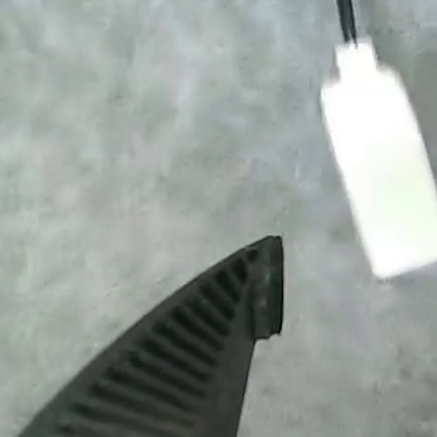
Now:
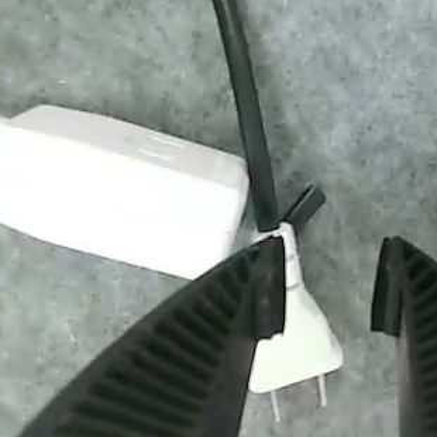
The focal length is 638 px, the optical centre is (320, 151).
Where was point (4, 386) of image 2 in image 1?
[52, 28]
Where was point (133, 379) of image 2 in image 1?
on the gripper
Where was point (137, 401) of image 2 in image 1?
on the gripper
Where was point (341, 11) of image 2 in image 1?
out of view
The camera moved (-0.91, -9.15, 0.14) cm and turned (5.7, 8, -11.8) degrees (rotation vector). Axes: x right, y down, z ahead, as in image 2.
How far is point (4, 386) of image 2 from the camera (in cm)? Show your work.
In image 1: (52, 28)
Lens distortion: small
Corrected for the turn = (52, 28) rotated by (-5.7, -8, 11.8) degrees = (-26, 22)
Disparity in y = 22 - 386 = -364 px
Pixels from centre = 22 - 151 = -129 px
Depth = (focal length * move down - pixels from centre * move ahead) / disparity = (638 * (-9.15) - (-129) * 0.14) / (-364) = (-5837.7 - (-18.06)) / (-364) = -5819.64 / (-364) = 16.0 cm
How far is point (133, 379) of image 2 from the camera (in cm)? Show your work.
In image 1: it moves with the camera, so can't triangulate
Estimated depth: about 9.0 cm
